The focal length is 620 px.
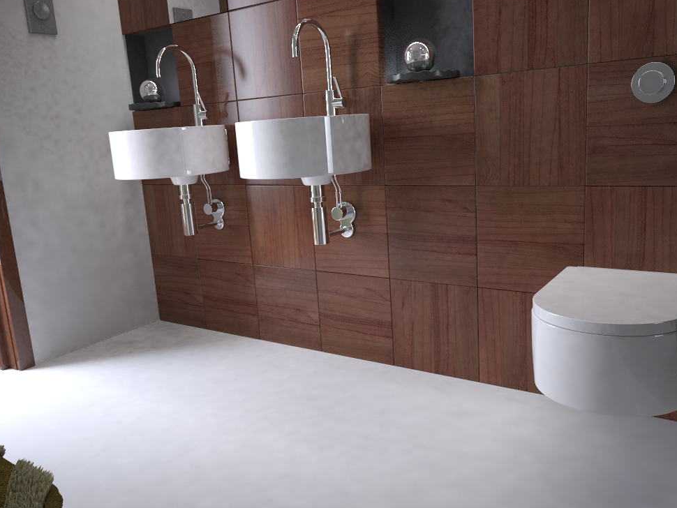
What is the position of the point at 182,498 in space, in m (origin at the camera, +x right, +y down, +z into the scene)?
(-0.37, 0.58, 1.47)

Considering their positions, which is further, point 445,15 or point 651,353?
point 445,15

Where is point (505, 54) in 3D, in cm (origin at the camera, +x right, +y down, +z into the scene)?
(47, -56, 173)

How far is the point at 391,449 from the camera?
163 centimetres

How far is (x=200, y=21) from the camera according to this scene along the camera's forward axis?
7.75ft

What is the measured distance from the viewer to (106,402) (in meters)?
2.03

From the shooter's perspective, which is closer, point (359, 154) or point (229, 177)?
point (359, 154)

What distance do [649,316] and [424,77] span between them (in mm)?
927

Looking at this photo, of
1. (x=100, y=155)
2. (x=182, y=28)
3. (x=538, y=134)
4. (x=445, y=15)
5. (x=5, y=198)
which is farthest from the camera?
(x=100, y=155)

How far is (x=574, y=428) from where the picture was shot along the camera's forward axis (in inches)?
65.7

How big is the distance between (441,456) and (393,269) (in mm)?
696

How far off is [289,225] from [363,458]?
994mm

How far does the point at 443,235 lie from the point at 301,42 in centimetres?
82

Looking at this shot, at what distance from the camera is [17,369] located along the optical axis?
2.38 metres

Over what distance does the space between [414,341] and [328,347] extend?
378mm

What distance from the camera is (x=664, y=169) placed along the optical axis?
156 cm

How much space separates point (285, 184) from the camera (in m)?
2.29

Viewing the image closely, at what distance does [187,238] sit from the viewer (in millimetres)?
2663

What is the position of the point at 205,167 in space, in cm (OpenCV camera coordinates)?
(-47, -30, 218)

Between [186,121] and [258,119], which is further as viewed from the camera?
[186,121]

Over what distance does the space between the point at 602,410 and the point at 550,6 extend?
1047mm

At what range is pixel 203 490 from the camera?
1.50 metres

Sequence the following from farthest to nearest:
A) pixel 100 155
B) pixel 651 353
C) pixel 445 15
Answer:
pixel 100 155, pixel 445 15, pixel 651 353
